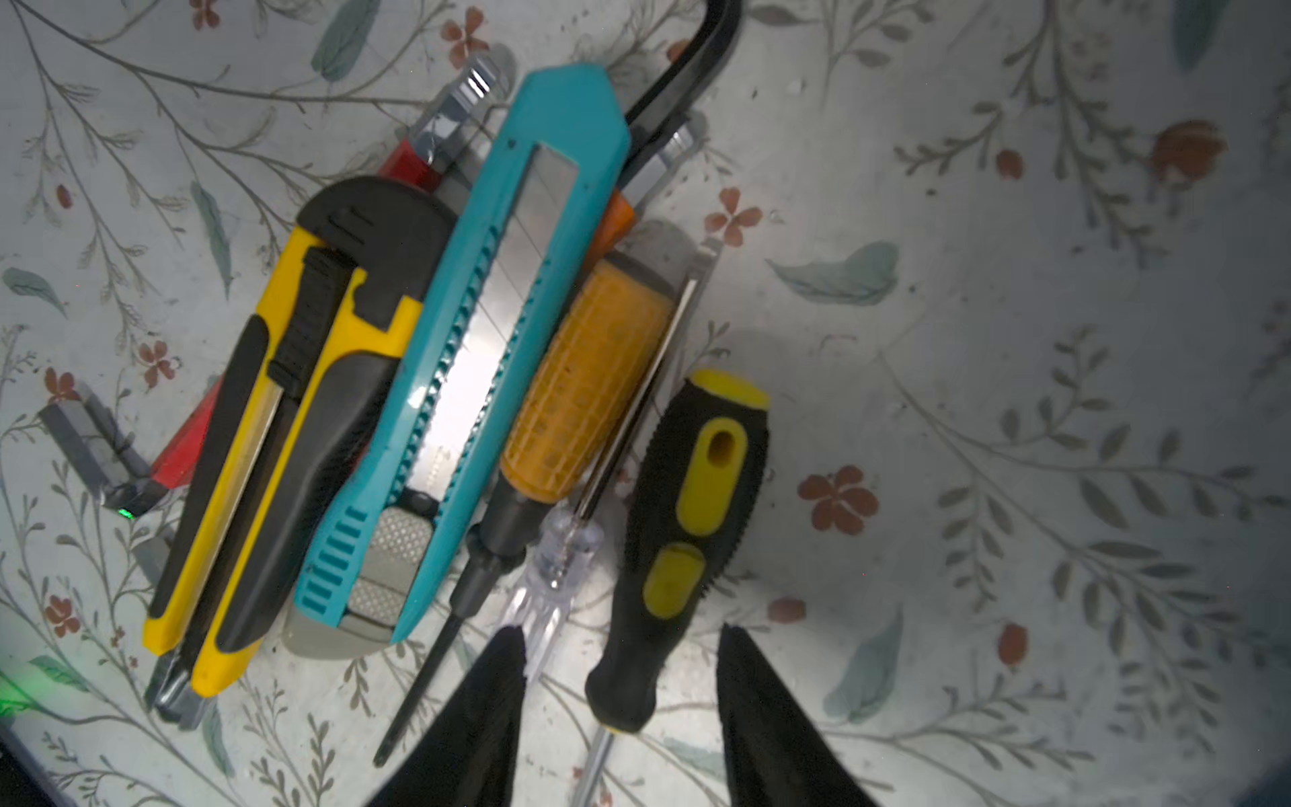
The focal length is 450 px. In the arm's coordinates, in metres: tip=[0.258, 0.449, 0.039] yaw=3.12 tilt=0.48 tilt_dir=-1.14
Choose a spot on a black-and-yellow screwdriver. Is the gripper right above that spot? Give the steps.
Black-and-yellow screwdriver: at (706, 455)
Going straight down, the gripper lands at: (626, 629)
Offset right in the picture ≈ 0.017 m
Offset up in the picture ≈ 0.038 m
Picture right, in the arm's axes = (cos(yaw), sin(yaw)) = (cos(3.12), sin(3.12)) = (-1.000, 0.022)
Picture up, in the arm's axes = (-sin(yaw), cos(yaw)) = (-0.022, -1.000)
Move = offset right · picture right + offset up · picture up = 0.017 · (-1.000, 0.022) + 0.038 · (-0.022, -1.000) = (-0.018, -0.038) m
New position = tip + move = (0.258, 0.449) + (-0.018, -0.038) = (0.240, 0.411) m
Length of the move = √((-0.018)² + (-0.038)²) = 0.042 m
Lined up (within 0.02 m)? 0.042 ≥ 0.02, so no
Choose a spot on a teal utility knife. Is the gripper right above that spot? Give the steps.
Teal utility knife: at (387, 536)
Going straight down, the gripper lands at: (626, 629)
Offset right in the picture ≈ -0.062 m
Offset up in the picture ≈ 0.016 m
Picture right, in the arm's axes = (cos(yaw), sin(yaw)) = (cos(3.12), sin(3.12)) = (-1.000, 0.022)
Picture up, in the arm's axes = (-sin(yaw), cos(yaw)) = (-0.022, -1.000)
Move = offset right · picture right + offset up · picture up = -0.062 · (-1.000, 0.022) + 0.016 · (-0.022, -1.000) = (0.062, -0.017) m
New position = tip + move = (0.258, 0.449) + (0.062, -0.017) = (0.320, 0.432) m
Length of the move = √(0.062² + (-0.017)²) = 0.064 m
Lined up (within 0.02 m)? 0.064 ≥ 0.02, so no
